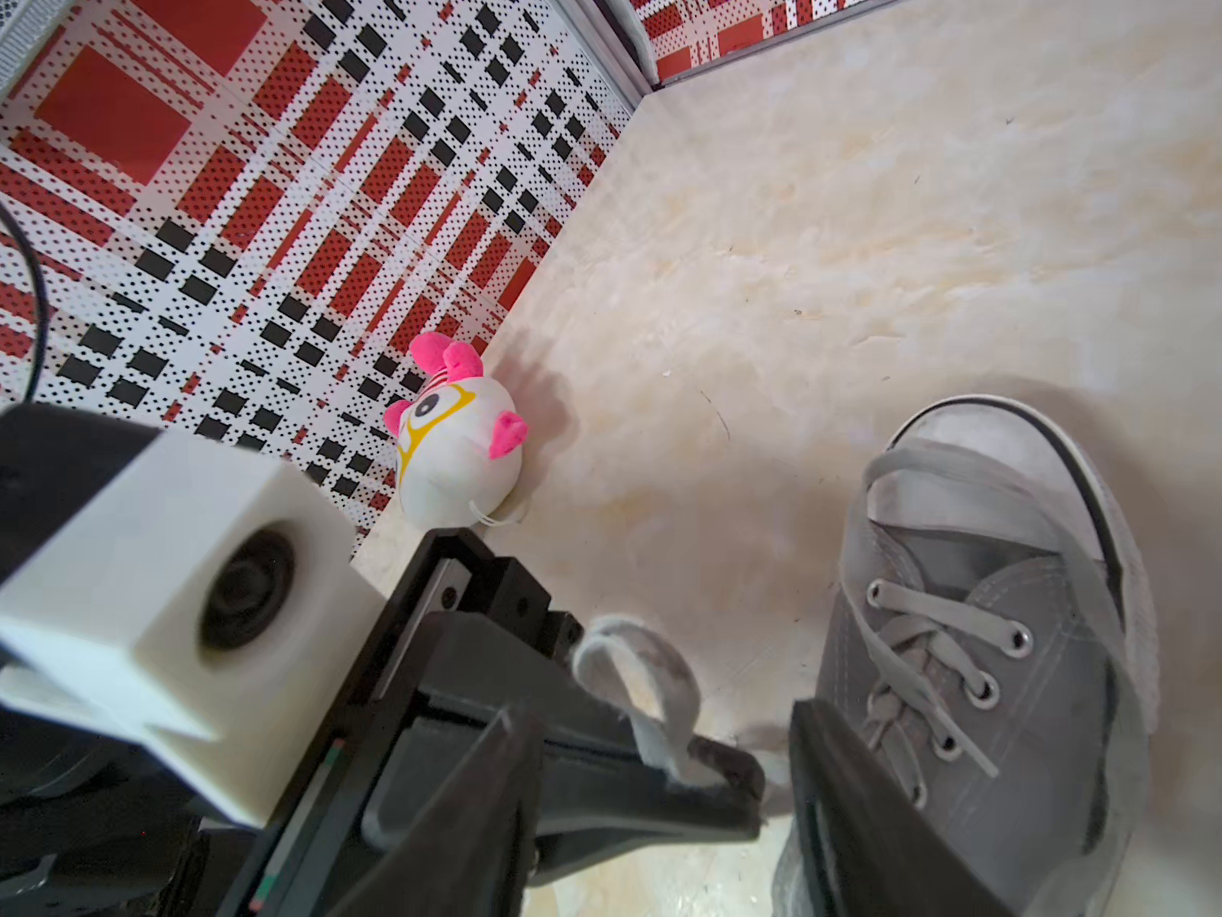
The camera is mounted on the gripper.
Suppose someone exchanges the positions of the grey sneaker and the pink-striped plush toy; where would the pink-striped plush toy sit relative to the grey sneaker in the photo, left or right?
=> right
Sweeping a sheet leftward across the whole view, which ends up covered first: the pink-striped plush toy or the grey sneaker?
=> the grey sneaker
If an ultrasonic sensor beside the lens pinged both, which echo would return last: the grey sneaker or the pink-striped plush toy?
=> the pink-striped plush toy
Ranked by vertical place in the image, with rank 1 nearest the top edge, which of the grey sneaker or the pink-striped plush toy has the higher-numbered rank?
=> the grey sneaker
